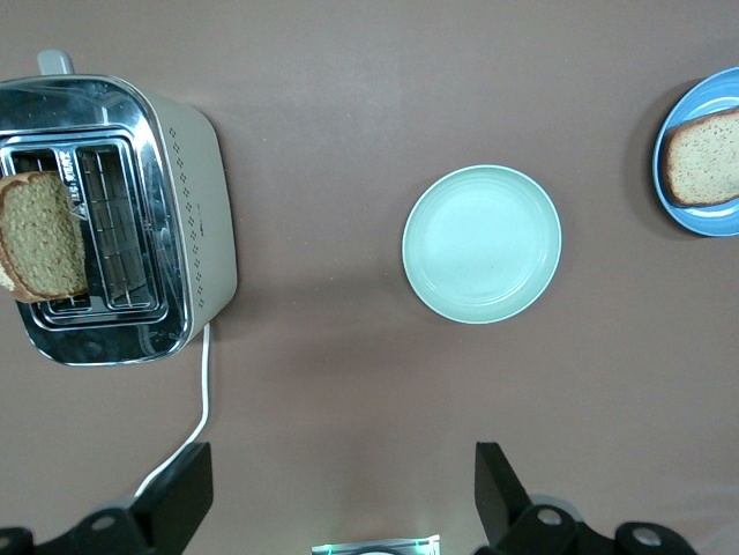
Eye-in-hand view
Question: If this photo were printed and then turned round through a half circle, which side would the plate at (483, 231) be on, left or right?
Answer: left

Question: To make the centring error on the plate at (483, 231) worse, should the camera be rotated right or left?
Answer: left

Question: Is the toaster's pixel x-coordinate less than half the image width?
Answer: yes

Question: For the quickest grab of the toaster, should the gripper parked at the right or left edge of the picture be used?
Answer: left

